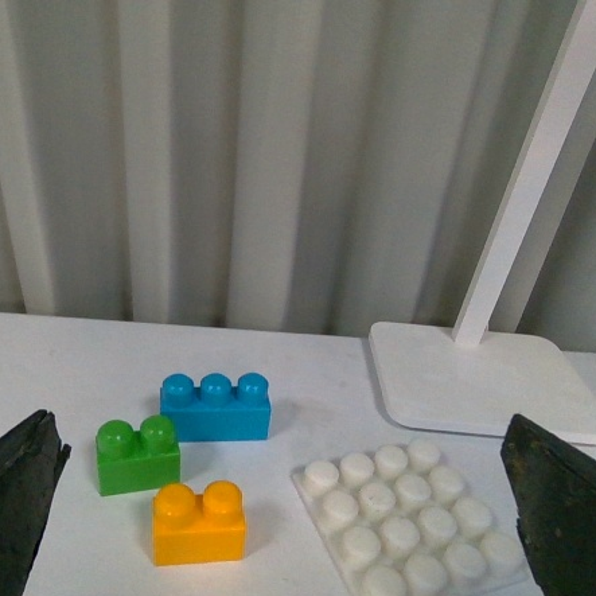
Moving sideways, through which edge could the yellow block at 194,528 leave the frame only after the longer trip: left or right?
Right
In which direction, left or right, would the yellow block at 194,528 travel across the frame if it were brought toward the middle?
Right
